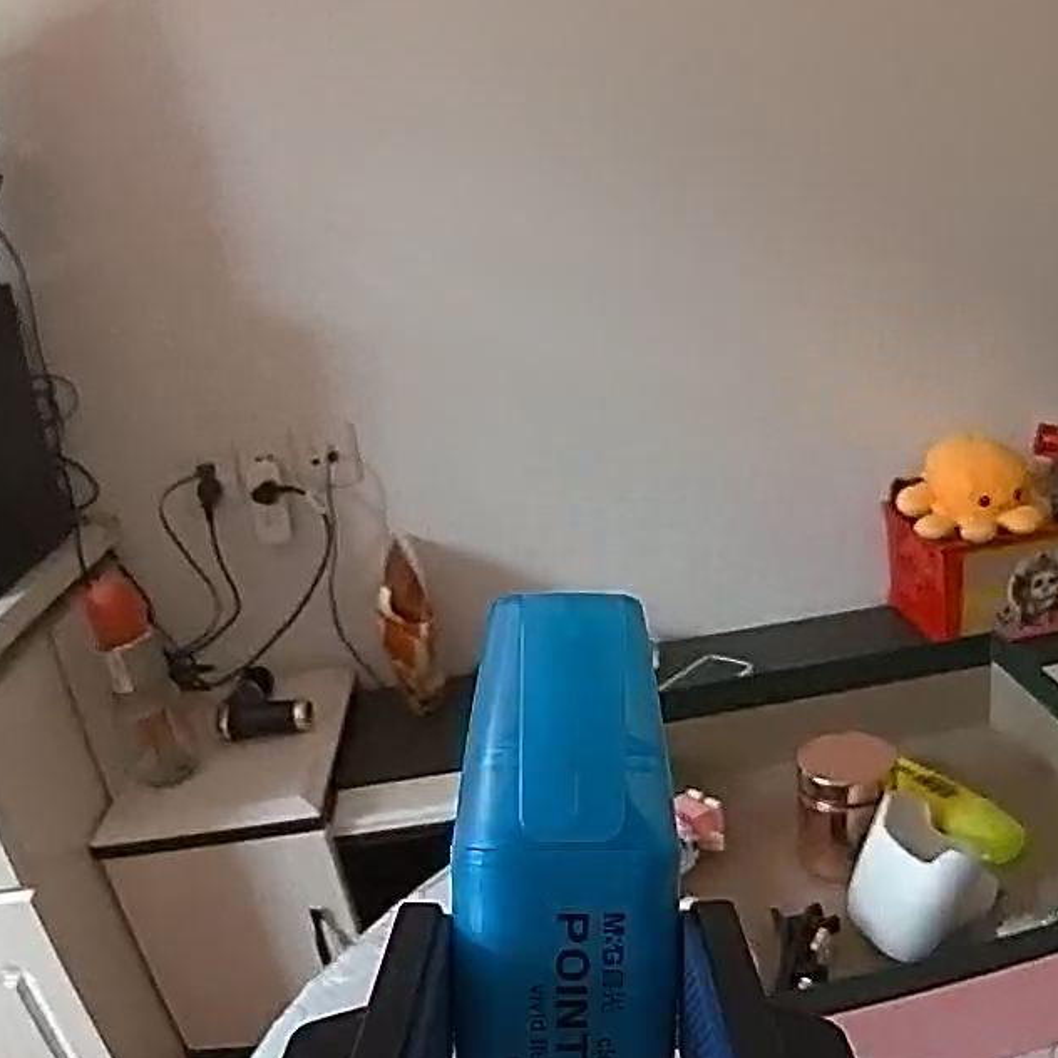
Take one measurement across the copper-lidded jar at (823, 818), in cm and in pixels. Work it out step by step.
Physical size ~ 6.4 cm
Edge pixels: (805, 867), (855, 732)
Size in pixels = sqrt((855 - 805)**2 + (867 - 732)**2) = 144 px
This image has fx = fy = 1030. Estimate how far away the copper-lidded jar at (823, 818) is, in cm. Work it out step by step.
Depth = focal length * physical size / size in pixels = 1030 * 6.4 / 144 = 45.8 cm
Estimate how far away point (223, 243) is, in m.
1.228
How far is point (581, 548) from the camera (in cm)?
142.6
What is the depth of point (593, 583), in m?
1.447
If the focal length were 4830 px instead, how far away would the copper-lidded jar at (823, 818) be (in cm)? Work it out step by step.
Depth = focal length * physical size / size in pixels = 4830 * 6.4 / 144 = 214.7 cm
